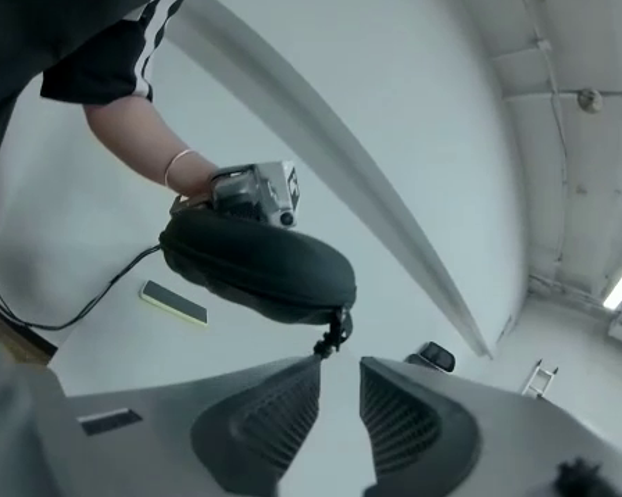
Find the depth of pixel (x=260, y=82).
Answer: The depth is 26.3 in.
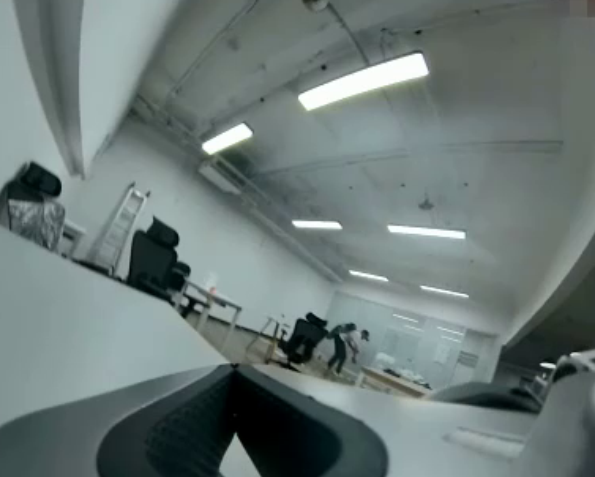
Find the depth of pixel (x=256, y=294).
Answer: The depth is 244.5 in.
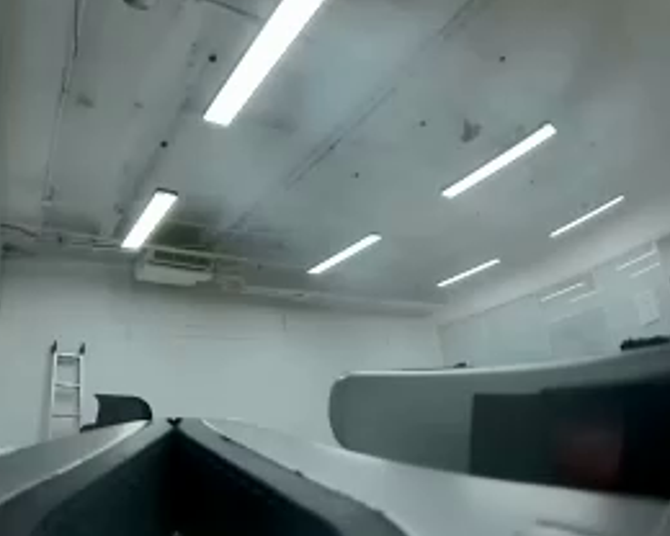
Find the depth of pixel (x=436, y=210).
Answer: The depth is 226.1 in.
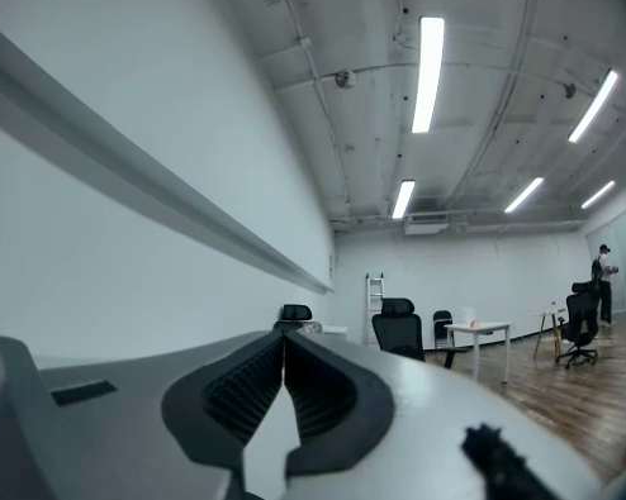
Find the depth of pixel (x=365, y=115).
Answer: The depth is 85.6 in.
